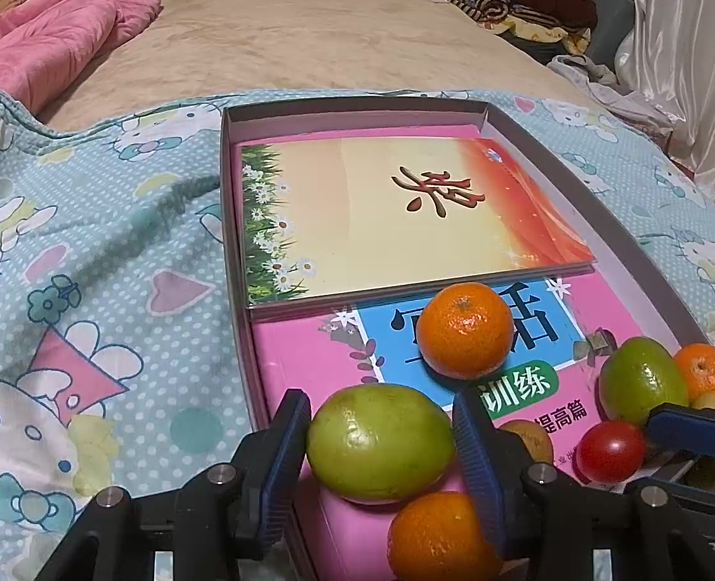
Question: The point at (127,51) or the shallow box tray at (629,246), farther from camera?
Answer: The point at (127,51)

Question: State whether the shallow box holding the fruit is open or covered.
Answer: The shallow box is open.

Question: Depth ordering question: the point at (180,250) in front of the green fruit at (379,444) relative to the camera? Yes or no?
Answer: No

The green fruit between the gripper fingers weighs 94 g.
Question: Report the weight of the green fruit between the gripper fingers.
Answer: The green fruit between the gripper fingers weighs 94 g.

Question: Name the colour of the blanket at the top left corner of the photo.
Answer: The blanket is pink.

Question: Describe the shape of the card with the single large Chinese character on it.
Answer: The card is rectangular.

